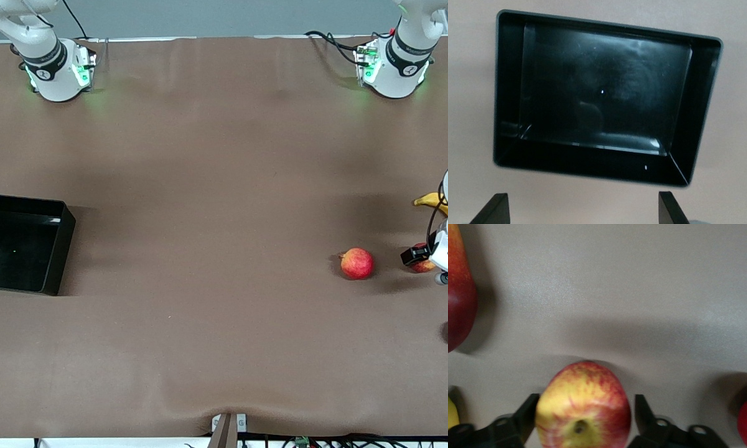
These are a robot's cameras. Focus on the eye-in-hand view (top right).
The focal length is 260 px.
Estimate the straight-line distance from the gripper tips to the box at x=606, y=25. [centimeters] Roughly 26.9 cm.
